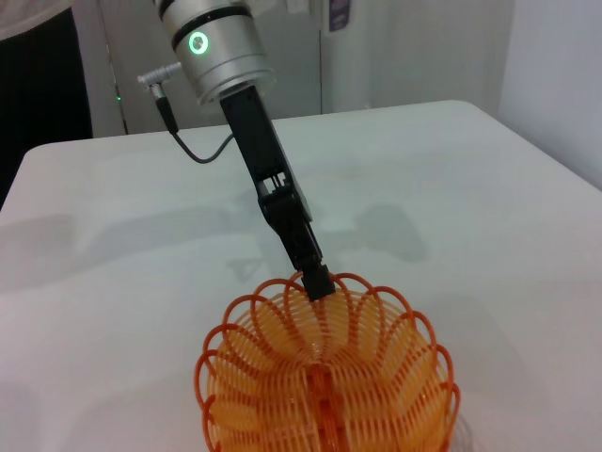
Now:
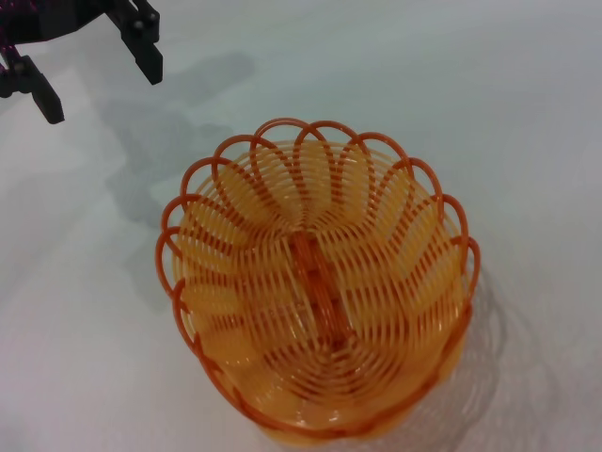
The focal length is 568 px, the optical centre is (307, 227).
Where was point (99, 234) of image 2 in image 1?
[144, 346]
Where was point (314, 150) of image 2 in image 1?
[337, 296]
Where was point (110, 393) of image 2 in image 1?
out of view
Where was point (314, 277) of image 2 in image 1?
[326, 407]
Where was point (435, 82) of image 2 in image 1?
[445, 251]
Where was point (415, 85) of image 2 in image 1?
[427, 251]
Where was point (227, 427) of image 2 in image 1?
out of view
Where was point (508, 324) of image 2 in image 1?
out of view
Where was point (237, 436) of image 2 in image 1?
out of view
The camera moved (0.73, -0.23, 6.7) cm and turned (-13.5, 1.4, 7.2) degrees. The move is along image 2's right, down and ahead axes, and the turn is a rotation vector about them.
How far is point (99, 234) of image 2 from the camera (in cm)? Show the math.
Same point in image 1: (144, 346)
Lens distortion: small
Without the rotation = (144, 346) rotated by (13.5, -1.4, -7.2) degrees = (141, 231)
Parallax in x = 141 - 99 = 42 px
Pixels from centre = 141 - 307 = -166 px
Depth = (focal length * move right - pixels from centre * move ahead) / parallax = (568 * 0.73 - (-166) * 6.7) / 42 = (414.64 - (-1112.2)) / 42 = 1526.84 / 42 = 36.4 cm
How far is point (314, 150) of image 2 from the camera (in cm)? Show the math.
Same point in image 1: (337, 296)
Lens distortion: small
Without the rotation = (337, 296) rotated by (13.5, -1.4, -7.2) degrees = (323, 158)
Parallax in x = 323 - 314 = 9 px, too small to triangulate
Depth ~ 33.1 cm
